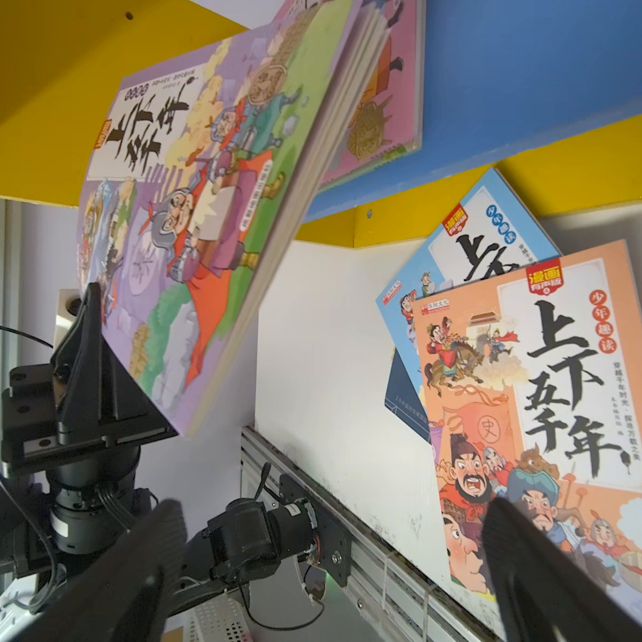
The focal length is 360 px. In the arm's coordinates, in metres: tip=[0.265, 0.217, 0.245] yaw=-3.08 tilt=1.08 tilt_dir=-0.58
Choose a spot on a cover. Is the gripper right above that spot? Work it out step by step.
Cover: pixel (548, 418)
Spot straight below the gripper: (635, 427)
Gap right in the image ≈ -0.050 m
Gap up in the image ≈ -0.002 m
Image right, in the arm's axes = (cos(yaw), sin(yaw)) = (cos(-3.08), sin(-3.08)) = (-0.998, -0.062)
Image up, in the arm's axes = (-sin(yaw), cos(yaw)) = (0.062, -0.998)
Move = gap right × image right + gap up × image up = -0.050 × (-0.998, -0.062) + (-0.002) × (0.062, -0.998) = (0.050, 0.005) m
Goal = tip + move = (0.265, 0.217) + (0.050, 0.005) = (0.315, 0.222) m
Length of the move = √(0.050² + 0.005²) = 0.050 m
Lined up (within 0.02 m)? 0.050 ≥ 0.02, so no
